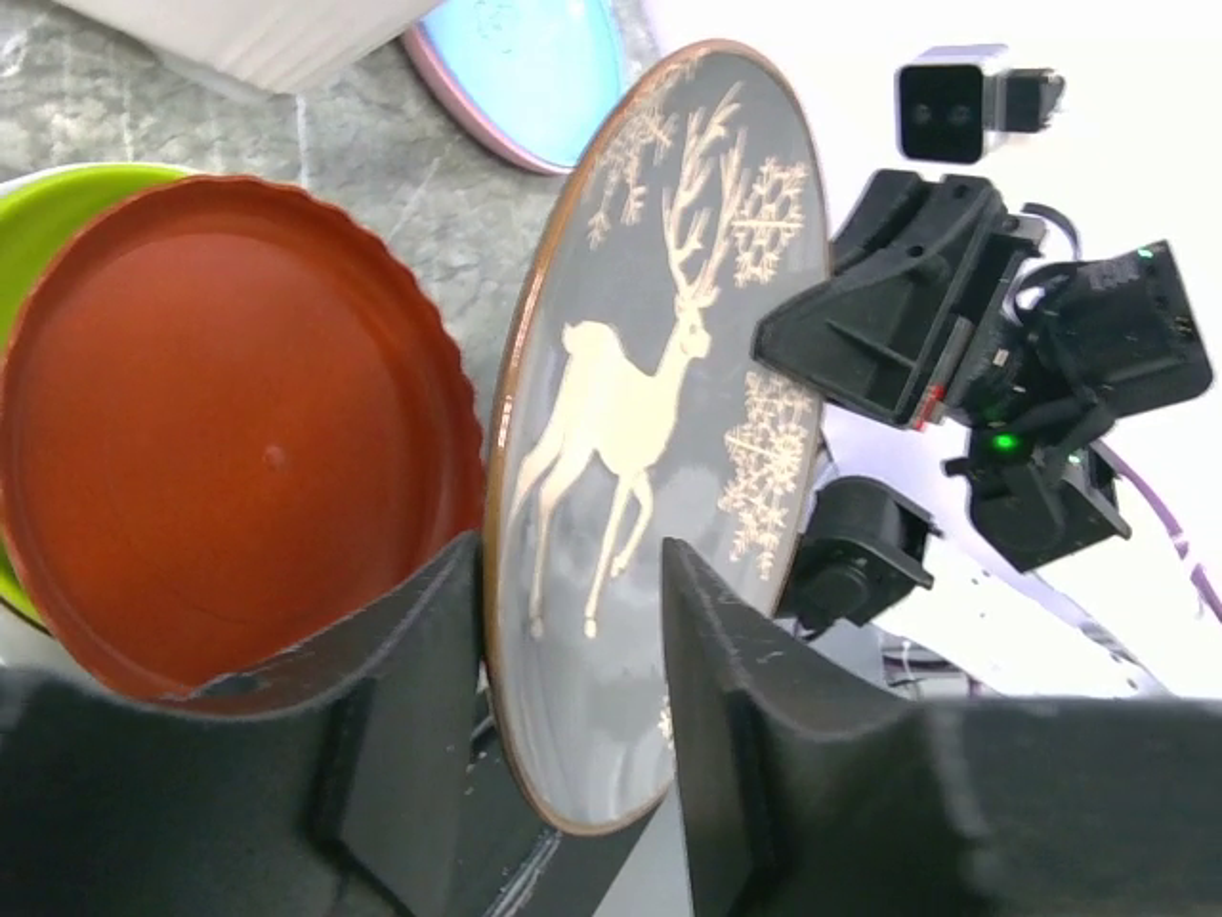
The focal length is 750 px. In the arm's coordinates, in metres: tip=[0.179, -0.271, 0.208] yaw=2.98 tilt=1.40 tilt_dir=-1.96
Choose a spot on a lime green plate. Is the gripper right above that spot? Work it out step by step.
Lime green plate: at (58, 205)
Spot straight below the gripper: (525, 563)
Gap right in the picture ~ -0.080 m
Gap up in the picture ~ 0.096 m
Picture right, in the arm's axes = (cos(yaw), sin(yaw)) = (cos(2.98), sin(2.98)) = (-0.987, 0.161)
Picture up, in the arm's axes = (-sin(yaw), cos(yaw)) = (-0.161, -0.987)
Move = gap right * picture right + gap up * picture up = -0.080 * (-0.987, 0.161) + 0.096 * (-0.161, -0.987) = (0.064, -0.108) m
Goal = tip + move = (0.179, -0.271) + (0.064, -0.108) = (0.243, -0.379) m
Distance to move = sqrt(0.064**2 + (-0.108)**2) = 0.126 m
Lined up (within 0.02 m)? 0.126 >= 0.02, so no
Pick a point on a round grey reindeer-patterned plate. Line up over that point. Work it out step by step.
Round grey reindeer-patterned plate: at (642, 434)
Spot straight below the gripper: (525, 563)
Gap right in the picture ~ 0.042 m
Gap up in the picture ~ 0.046 m
Picture right, in the arm's axes = (cos(yaw), sin(yaw)) = (cos(2.98), sin(2.98)) = (-0.987, 0.161)
Picture up, in the arm's axes = (-sin(yaw), cos(yaw)) = (-0.161, -0.987)
Move = gap right * picture right + gap up * picture up = 0.042 * (-0.987, 0.161) + 0.046 * (-0.161, -0.987) = (-0.049, -0.039) m
Goal = tip + move = (0.179, -0.271) + (-0.049, -0.039) = (0.130, -0.310) m
Distance to move = sqrt((-0.049)**2 + (-0.039)**2) = 0.063 m
Lined up already (within 0.02 m)? 0.063 >= 0.02, so no
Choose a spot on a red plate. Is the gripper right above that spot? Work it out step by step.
Red plate: at (239, 430)
Spot straight below the gripper: (525, 563)
Gap right in the picture ~ -0.014 m
Gap up in the picture ~ 0.060 m
Picture right, in the arm's axes = (cos(yaw), sin(yaw)) = (cos(2.98), sin(2.98)) = (-0.987, 0.161)
Picture up, in the arm's axes = (-sin(yaw), cos(yaw)) = (-0.161, -0.987)
Move = gap right * picture right + gap up * picture up = -0.014 * (-0.987, 0.161) + 0.060 * (-0.161, -0.987) = (0.004, -0.061) m
Goal = tip + move = (0.179, -0.271) + (0.004, -0.061) = (0.183, -0.332) m
Distance to move = sqrt(0.004**2 + (-0.061)**2) = 0.061 m
Lined up (within 0.02 m)? 0.061 >= 0.02, so no
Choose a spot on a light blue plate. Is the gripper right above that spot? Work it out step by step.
Light blue plate: at (527, 71)
Spot straight below the gripper: (525, 563)
Gap right in the picture ~ 0.126 m
Gap up in the picture ~ 0.386 m
Picture right, in the arm's axes = (cos(yaw), sin(yaw)) = (cos(2.98), sin(2.98)) = (-0.987, 0.161)
Picture up, in the arm's axes = (-sin(yaw), cos(yaw)) = (-0.161, -0.987)
Move = gap right * picture right + gap up * picture up = 0.126 * (-0.987, 0.161) + 0.386 * (-0.161, -0.987) = (-0.187, -0.361) m
Goal = tip + move = (0.179, -0.271) + (-0.187, -0.361) = (-0.008, -0.632) m
Distance to move = sqrt((-0.187)**2 + (-0.361)**2) = 0.407 m
Lined up (within 0.02 m)? 0.407 >= 0.02, so no
